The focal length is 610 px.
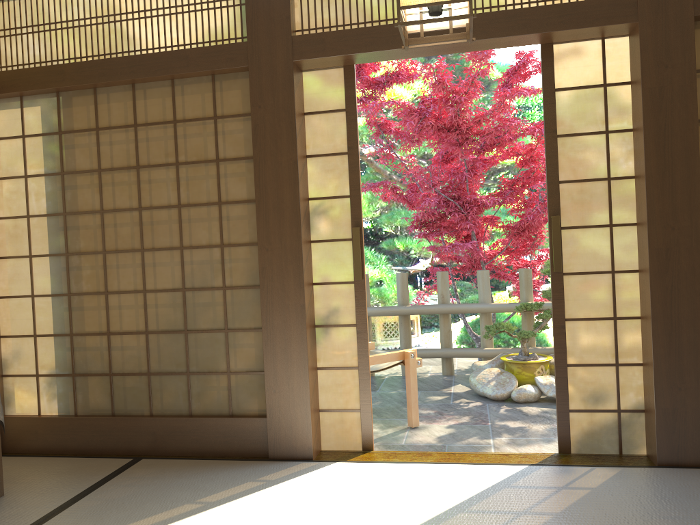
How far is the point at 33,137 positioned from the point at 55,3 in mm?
833

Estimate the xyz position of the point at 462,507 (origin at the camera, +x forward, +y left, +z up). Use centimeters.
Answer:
(267, -49, -108)

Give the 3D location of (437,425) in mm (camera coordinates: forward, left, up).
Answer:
(4300, -623, -1156)

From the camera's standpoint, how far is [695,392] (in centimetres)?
301

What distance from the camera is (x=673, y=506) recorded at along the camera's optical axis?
258 cm

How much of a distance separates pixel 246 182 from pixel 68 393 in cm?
174

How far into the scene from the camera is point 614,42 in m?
3.23

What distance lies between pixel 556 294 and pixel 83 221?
9.29 feet

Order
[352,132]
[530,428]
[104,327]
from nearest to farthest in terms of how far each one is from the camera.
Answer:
1. [352,132]
2. [104,327]
3. [530,428]

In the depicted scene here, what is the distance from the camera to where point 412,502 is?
2.74 metres

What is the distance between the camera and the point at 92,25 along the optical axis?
3.68m

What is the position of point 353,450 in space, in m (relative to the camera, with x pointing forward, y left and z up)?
(3.53, -0.02, -1.10)

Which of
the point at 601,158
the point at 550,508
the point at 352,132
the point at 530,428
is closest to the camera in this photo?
the point at 550,508

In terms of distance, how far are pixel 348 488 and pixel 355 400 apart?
663mm

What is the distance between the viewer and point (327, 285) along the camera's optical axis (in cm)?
356

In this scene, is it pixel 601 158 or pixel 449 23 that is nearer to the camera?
pixel 449 23

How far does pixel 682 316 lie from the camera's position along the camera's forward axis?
3.01 metres

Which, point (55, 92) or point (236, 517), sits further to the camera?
point (55, 92)

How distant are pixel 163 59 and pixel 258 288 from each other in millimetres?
1433

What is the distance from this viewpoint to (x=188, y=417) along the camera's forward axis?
3.58 meters

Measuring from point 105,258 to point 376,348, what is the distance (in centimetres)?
631

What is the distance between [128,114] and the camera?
365 centimetres

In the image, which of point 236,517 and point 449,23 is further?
point 236,517
